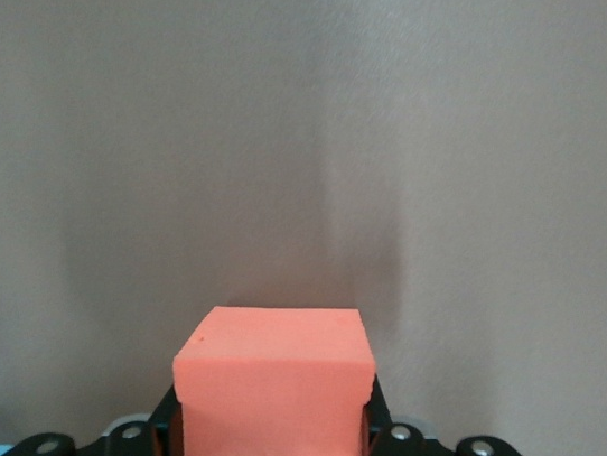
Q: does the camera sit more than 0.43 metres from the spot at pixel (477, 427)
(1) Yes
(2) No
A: 2
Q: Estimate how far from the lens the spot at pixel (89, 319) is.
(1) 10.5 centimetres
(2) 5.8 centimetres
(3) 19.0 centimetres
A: 3
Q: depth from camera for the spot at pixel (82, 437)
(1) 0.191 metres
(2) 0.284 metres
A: 1
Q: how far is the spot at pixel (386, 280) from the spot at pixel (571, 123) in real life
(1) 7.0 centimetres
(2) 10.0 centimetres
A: 2
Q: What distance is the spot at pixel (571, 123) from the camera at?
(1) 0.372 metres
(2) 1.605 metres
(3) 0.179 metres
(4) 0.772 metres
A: 3
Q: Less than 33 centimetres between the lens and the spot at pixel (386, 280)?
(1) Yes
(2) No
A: 1
